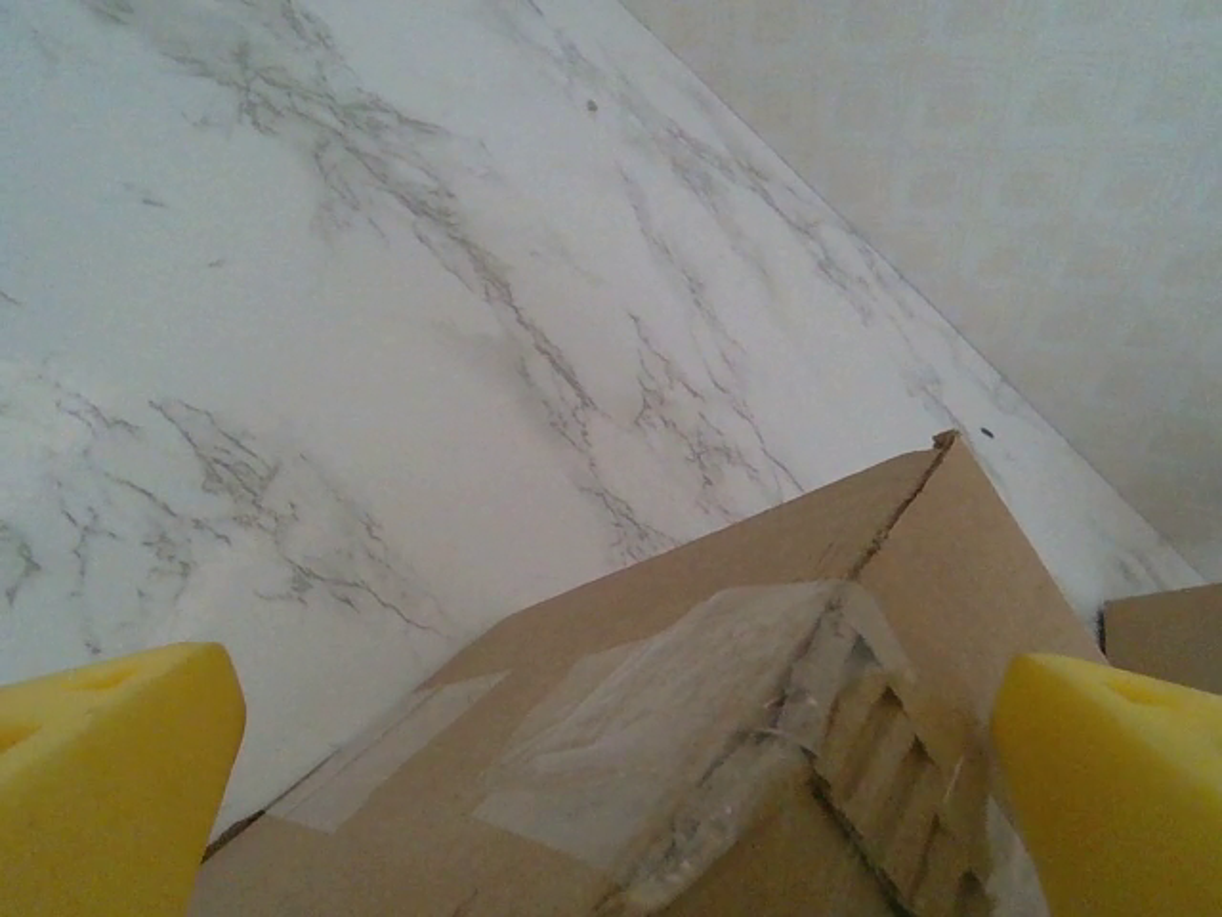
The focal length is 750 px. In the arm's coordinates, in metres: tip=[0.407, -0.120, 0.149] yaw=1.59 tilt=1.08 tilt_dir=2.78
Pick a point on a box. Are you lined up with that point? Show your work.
Box: at (379, 835)
Where the gripper would land if it went straight down: (615, 688)
Offset right in the picture ≈ -0.014 m
Offset up in the picture ≈ -0.018 m
Picture right, in the arm's axes = (cos(yaw), sin(yaw)) = (cos(1.59), sin(1.59)) = (-0.019, 1.000)
Picture up, in the arm's axes = (-sin(yaw), cos(yaw)) = (-1.000, -0.019)
Move = offset right × picture right + offset up × picture up = -0.014 × (-0.019, 1.000) + (-0.018) × (-1.000, -0.019) = (0.018, -0.014) m
New position = tip + move = (0.407, -0.120) + (0.018, -0.014) = (0.425, -0.134) m
Length of the move = √(0.018² + (-0.014)²) = 0.023 m
Lined up (within 0.02 m)? 0.023 ≥ 0.02, so no
